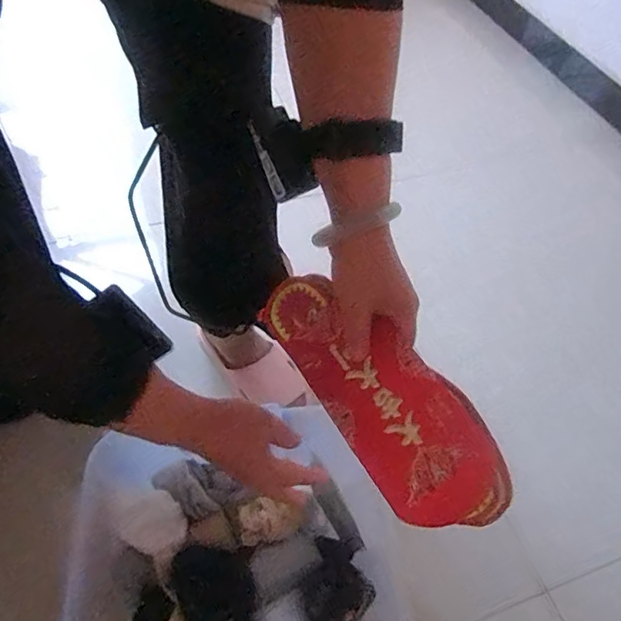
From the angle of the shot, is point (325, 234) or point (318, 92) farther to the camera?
point (325, 234)

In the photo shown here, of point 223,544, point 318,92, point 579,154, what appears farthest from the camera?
point 579,154

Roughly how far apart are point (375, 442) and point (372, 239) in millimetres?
155

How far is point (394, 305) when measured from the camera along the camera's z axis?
397mm

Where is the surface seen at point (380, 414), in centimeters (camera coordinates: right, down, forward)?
(5.4, 8.0, 40.0)

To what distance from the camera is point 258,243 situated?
2.134 ft

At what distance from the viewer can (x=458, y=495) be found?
1.176 ft

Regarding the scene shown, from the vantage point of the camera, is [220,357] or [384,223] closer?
[384,223]

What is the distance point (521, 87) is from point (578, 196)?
38.5 centimetres

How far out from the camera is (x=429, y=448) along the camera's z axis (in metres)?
0.376

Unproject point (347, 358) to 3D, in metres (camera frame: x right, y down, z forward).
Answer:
(0.030, 0.039, 0.420)

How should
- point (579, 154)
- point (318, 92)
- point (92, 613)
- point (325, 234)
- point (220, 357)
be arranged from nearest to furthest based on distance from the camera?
point (318, 92)
point (325, 234)
point (92, 613)
point (220, 357)
point (579, 154)

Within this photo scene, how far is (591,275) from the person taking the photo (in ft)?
4.186

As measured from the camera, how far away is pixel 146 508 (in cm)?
50.9

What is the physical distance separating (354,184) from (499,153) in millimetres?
1254

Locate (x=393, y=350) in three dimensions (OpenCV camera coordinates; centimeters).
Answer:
(6.4, 3.1, 39.9)

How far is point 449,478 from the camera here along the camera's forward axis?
1.193 ft

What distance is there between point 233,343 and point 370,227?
1.522 feet

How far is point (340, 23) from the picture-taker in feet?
1.079

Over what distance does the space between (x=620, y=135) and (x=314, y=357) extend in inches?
48.21

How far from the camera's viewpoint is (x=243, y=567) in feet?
1.688

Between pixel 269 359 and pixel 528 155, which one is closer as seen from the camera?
pixel 269 359

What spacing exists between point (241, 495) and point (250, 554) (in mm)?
58
